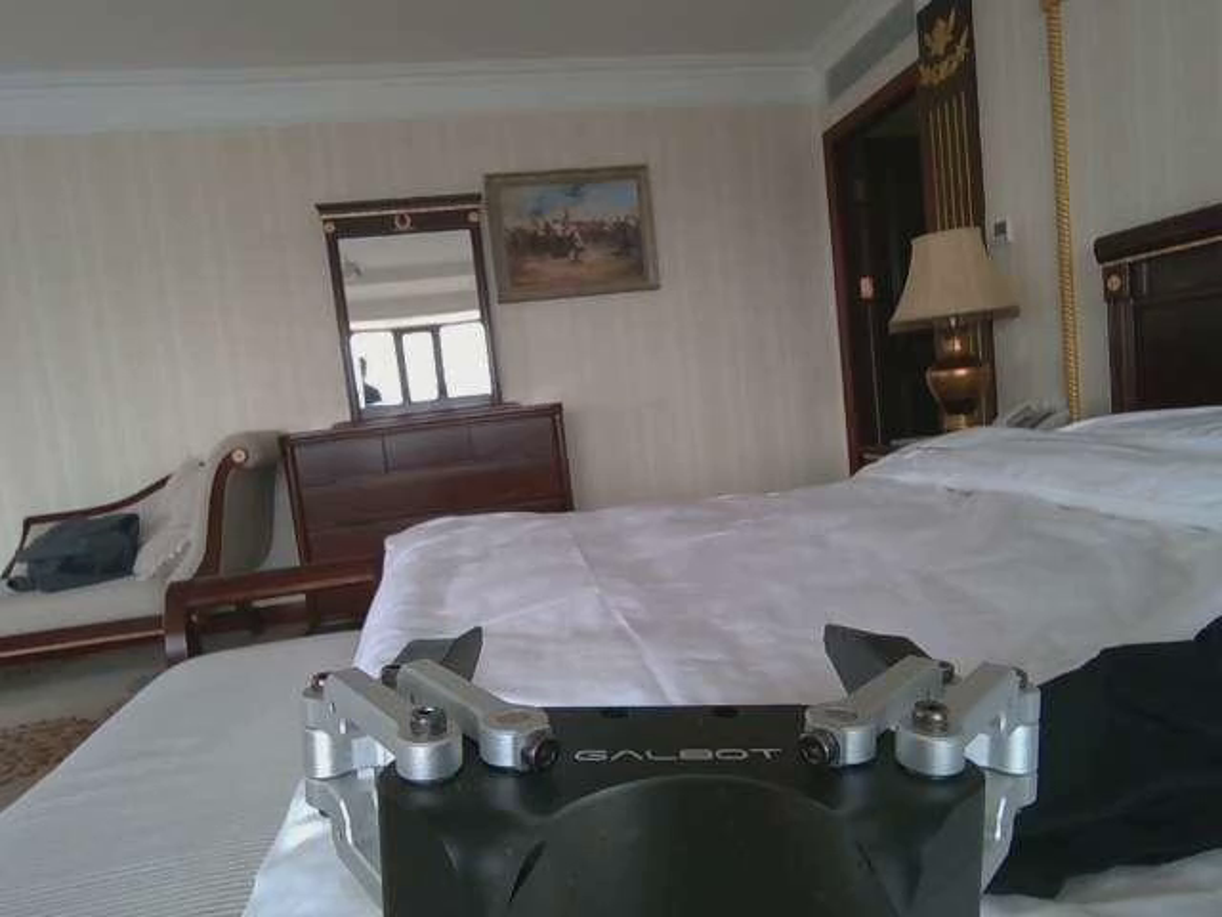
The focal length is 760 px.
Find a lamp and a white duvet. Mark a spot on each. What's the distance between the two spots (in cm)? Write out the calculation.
Lamp: at (957, 287), depth ≈ 255.0 cm
White duvet: at (1028, 549), depth ≈ 100.9 cm
Difference in the image plane ≈ 94.5 cm
Depth difference = 255.0 - 100.9 = 154.1 cm
Distance = √(difference in the image plane² + depth difference²) = √(94.5² + 154.1²) = 180.8 cm
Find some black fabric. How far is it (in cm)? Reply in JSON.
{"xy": [83, 553], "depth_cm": 284.7}
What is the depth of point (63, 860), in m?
0.82
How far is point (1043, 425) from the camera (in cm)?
234.8
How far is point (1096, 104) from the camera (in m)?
2.26
